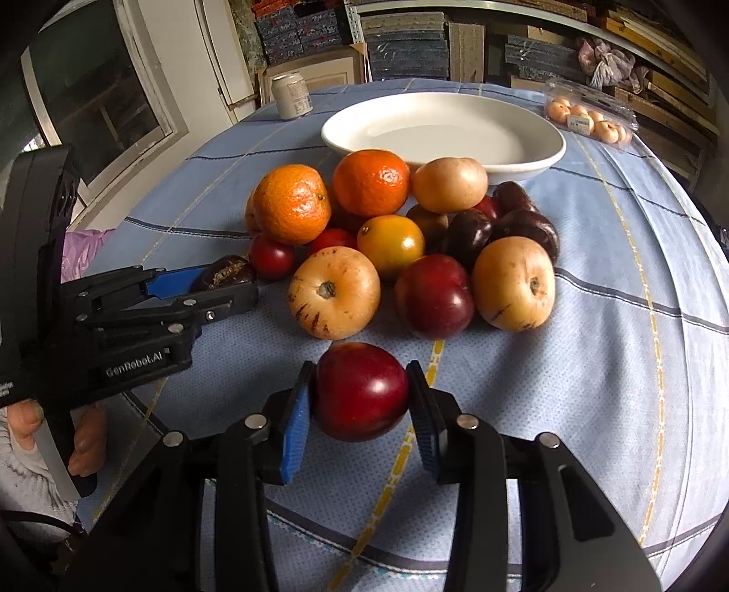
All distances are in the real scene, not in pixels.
(1) how far away is the spot at pixel (331, 132) from the spot at pixel (147, 361)
Solution: The distance of the spot at pixel (147, 361) from the spot at pixel (331, 132) is about 26.8 cm.
(2) how far away is the spot at pixel (243, 100) from the spot at pixel (225, 245)
Solution: The distance of the spot at pixel (225, 245) from the spot at pixel (243, 100) is about 156.1 cm.
(3) how far away is the spot at pixel (442, 382) from the spot at pixel (191, 234)
Solution: The distance of the spot at pixel (191, 234) from the spot at pixel (442, 382) is about 27.4 cm.
(4) Estimate the camera's range to the spot at pixel (225, 245).
Solution: The spot at pixel (225, 245) sits 22.3 cm from the camera.
(5) Pick the nearer of the spot at pixel (331, 132) and the spot at pixel (140, 435).
Solution: The nearer to the camera, of the spot at pixel (331, 132) and the spot at pixel (140, 435), is the spot at pixel (140, 435).
